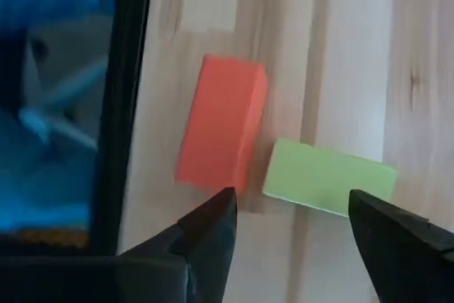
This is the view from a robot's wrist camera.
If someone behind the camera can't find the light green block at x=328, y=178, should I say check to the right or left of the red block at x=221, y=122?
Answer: Right
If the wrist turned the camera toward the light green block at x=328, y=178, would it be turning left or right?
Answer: Right
